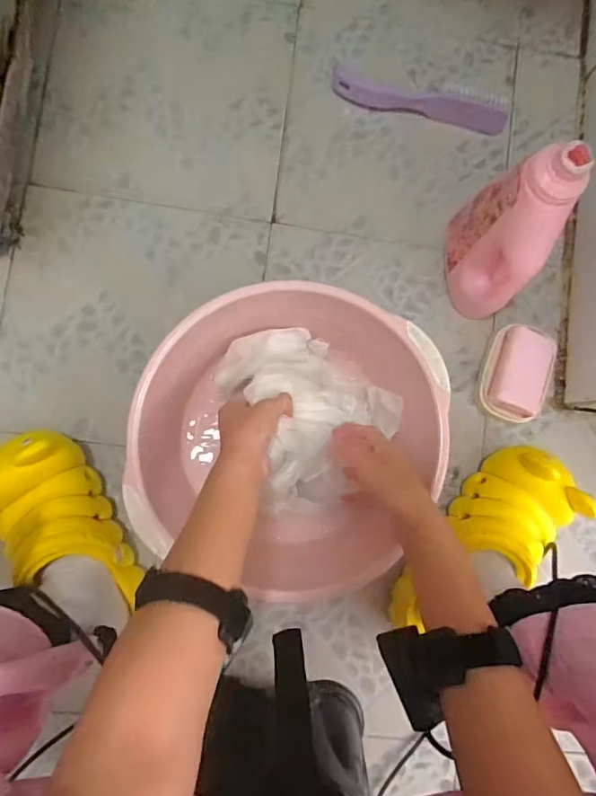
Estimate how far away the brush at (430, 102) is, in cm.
65.8
